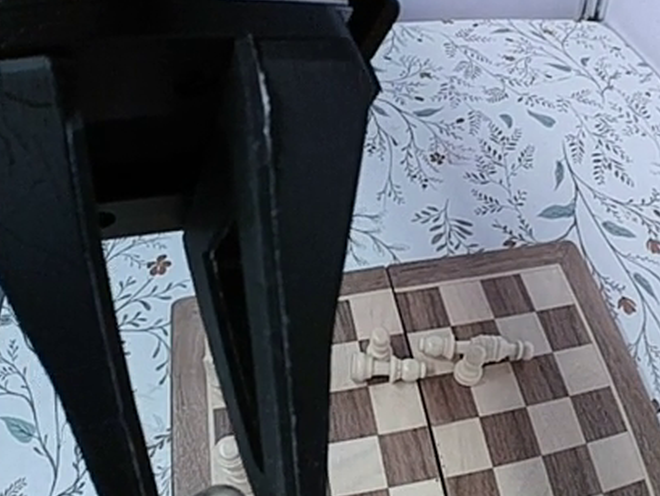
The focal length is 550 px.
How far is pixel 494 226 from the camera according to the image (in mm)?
418

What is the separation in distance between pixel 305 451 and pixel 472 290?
0.937 feet

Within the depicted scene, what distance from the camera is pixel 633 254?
0.397 metres

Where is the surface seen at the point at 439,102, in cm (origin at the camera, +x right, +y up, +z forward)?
(11.0, 14.3, 52.7)

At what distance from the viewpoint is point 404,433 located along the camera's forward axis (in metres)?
0.285

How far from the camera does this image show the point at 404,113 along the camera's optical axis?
1.693ft

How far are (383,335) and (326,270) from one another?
0.226 meters

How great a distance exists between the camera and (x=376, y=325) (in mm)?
331

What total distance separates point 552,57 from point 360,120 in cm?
60.8

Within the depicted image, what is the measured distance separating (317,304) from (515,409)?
252 mm

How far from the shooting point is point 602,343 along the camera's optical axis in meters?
0.319

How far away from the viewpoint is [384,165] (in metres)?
0.466

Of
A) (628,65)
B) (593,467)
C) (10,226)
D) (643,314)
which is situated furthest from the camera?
(628,65)

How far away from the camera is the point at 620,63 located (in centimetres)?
59.1

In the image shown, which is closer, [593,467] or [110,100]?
[110,100]

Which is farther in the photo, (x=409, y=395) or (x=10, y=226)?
(x=409, y=395)

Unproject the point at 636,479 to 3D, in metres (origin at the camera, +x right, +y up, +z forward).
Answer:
(0.177, -0.125, 0.260)

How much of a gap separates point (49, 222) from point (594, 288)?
358 mm

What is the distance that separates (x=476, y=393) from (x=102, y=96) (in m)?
0.272

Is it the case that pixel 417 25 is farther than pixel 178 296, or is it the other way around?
pixel 417 25

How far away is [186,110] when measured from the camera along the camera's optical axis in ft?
0.298

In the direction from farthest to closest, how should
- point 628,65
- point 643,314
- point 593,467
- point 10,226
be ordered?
point 628,65, point 643,314, point 593,467, point 10,226

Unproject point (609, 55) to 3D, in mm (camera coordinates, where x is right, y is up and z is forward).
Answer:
(353, 240, 604)
